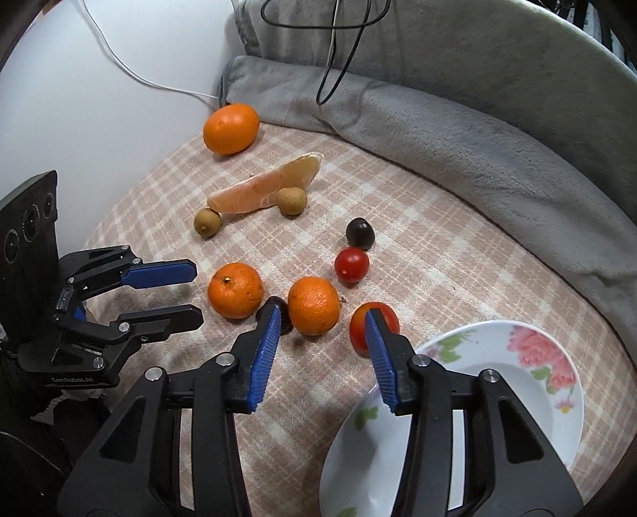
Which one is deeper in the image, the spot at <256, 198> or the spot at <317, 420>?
the spot at <256, 198>
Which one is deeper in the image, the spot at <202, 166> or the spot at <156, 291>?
the spot at <202, 166>
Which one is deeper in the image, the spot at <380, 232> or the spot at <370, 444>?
the spot at <380, 232>
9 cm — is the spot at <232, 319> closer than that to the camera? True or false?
false
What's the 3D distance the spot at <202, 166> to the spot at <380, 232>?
24.4 cm
